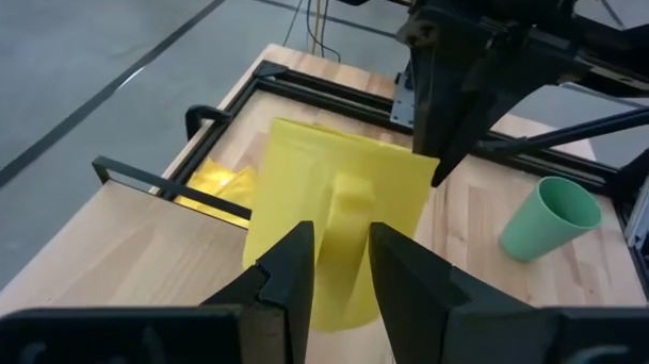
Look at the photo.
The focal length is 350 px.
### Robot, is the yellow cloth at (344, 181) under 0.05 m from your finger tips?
Yes.

